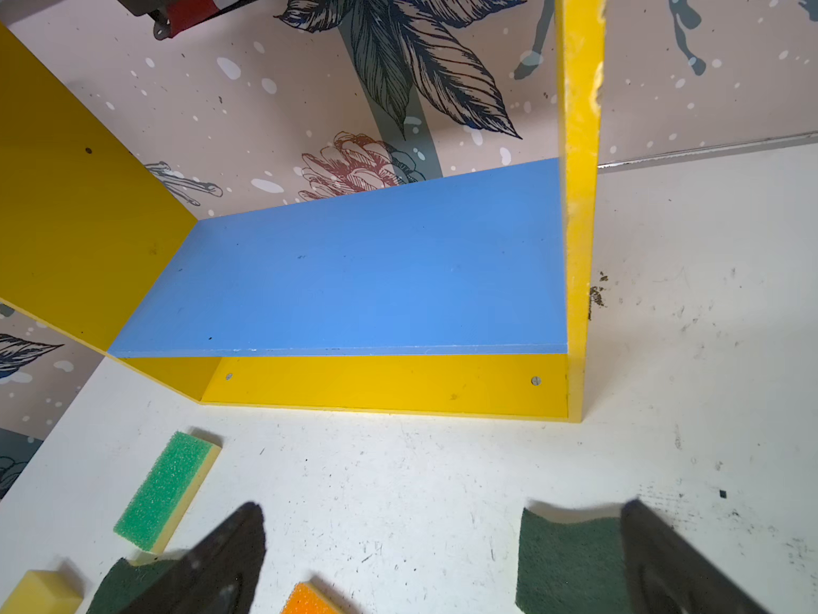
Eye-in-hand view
the wavy dark-green sponge at (569,590) left or right of hand:
Right.
TCP vertical move in camera frame for the wavy dark-green sponge at (569,590):
Down.
the blue board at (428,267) forward offset from the gripper tips along the tool axis:
9.6 inches.
the wavy dark-green sponge at (569,590) approach depth from the fingertips:
3.5 inches.
